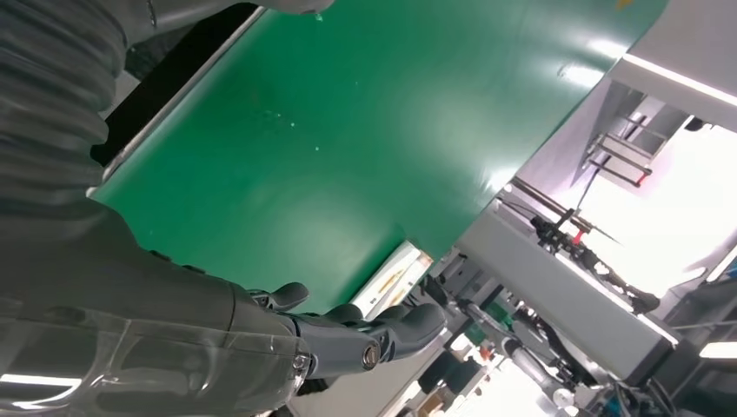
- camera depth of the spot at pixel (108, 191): 0.26 m
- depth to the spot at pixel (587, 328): 1.42 m
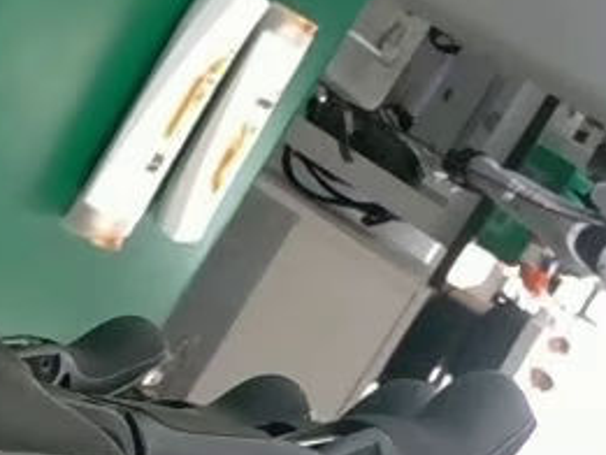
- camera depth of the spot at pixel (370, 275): 2.56 m
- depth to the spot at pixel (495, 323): 2.73 m
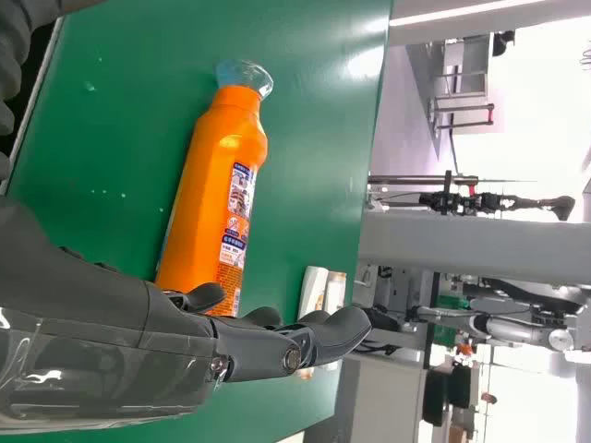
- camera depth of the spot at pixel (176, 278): 0.36 m
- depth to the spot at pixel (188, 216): 0.38 m
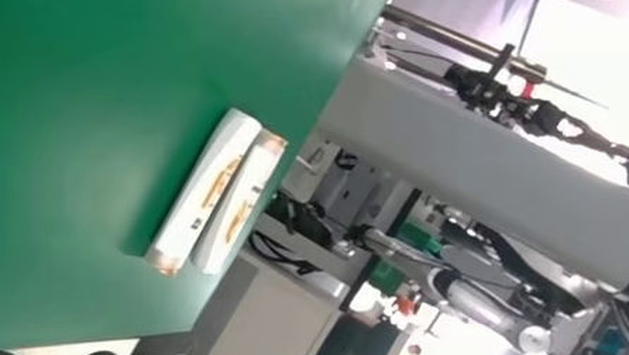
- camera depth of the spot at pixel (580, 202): 1.54 m
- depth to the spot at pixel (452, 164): 1.60 m
